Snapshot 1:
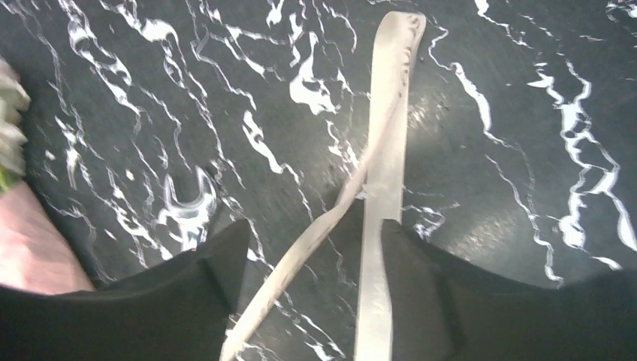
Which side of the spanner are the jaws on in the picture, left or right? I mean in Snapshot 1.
right
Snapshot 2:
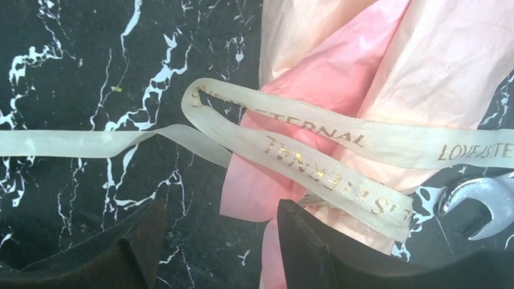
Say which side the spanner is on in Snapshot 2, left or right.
right
